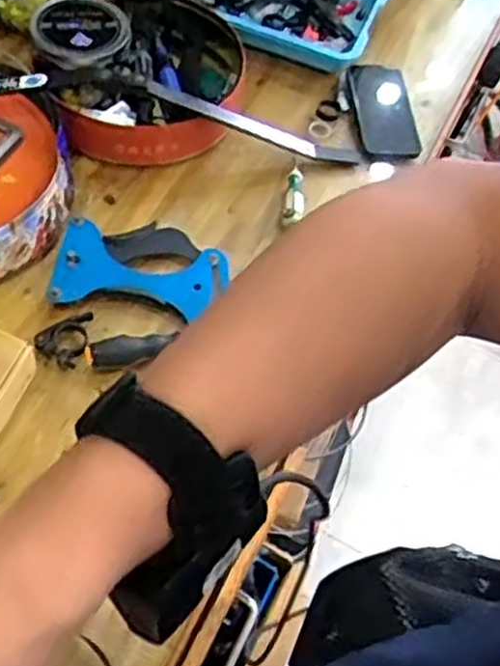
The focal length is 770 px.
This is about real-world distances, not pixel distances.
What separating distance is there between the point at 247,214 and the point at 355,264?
70.5 centimetres

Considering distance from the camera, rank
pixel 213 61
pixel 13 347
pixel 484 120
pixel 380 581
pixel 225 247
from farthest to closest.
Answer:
pixel 484 120 > pixel 213 61 > pixel 225 247 > pixel 13 347 > pixel 380 581

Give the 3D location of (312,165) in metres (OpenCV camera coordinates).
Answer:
(0.081, -0.221, 1.010)

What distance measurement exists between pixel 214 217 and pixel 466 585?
23.58 inches

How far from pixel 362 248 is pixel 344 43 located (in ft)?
3.118

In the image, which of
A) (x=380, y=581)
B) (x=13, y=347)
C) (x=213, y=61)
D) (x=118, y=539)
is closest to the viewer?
(x=118, y=539)

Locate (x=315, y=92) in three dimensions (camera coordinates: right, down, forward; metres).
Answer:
(0.093, -0.350, 1.113)

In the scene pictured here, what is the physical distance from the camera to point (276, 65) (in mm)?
1111

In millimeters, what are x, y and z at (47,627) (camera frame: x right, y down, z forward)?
(-59, 85, 221)

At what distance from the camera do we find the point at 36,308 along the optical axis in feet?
2.741

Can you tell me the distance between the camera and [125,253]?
876 mm

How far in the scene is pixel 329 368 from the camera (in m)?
0.284

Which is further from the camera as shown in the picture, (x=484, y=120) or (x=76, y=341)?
(x=484, y=120)

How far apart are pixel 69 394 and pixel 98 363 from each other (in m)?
0.044

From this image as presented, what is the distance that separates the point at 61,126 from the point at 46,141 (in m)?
0.027

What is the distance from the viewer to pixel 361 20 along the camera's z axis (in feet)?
3.917

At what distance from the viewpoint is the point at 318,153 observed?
101.1 centimetres

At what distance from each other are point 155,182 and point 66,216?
127 millimetres

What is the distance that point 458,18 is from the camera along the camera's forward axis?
1.418 m

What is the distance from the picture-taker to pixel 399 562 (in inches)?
19.16

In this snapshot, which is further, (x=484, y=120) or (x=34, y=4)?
(x=484, y=120)

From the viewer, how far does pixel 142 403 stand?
257mm

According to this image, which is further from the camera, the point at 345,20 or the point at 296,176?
the point at 345,20
